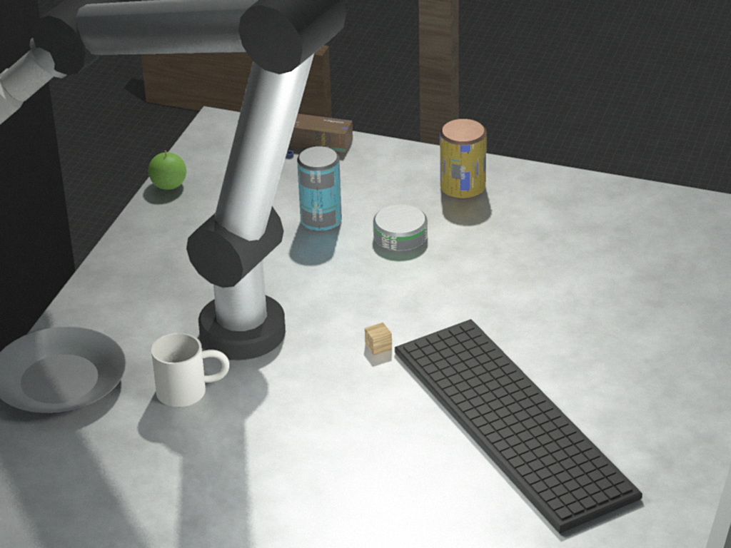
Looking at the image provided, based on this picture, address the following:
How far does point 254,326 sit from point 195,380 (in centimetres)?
14.2

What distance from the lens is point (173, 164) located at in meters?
3.193

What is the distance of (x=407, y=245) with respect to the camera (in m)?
3.063

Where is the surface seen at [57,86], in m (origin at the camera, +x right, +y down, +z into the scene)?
(-0.829, -0.504, 5.332)

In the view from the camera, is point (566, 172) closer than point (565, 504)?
No

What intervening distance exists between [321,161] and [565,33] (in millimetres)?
2556

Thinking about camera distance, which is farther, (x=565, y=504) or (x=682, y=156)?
(x=682, y=156)

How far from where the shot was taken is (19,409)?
9.156 ft

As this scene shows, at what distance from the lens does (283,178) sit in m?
3.246

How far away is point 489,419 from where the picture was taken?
272.3cm

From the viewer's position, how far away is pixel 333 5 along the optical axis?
2523mm

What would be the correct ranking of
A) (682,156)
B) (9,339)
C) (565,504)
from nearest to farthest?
(565,504) < (9,339) < (682,156)

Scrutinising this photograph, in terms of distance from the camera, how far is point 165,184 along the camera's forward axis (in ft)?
10.494

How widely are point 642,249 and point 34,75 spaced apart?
96.2cm

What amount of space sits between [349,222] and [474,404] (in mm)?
501

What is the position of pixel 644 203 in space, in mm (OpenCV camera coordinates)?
(446, -113, 3161)

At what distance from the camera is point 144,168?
16.400ft
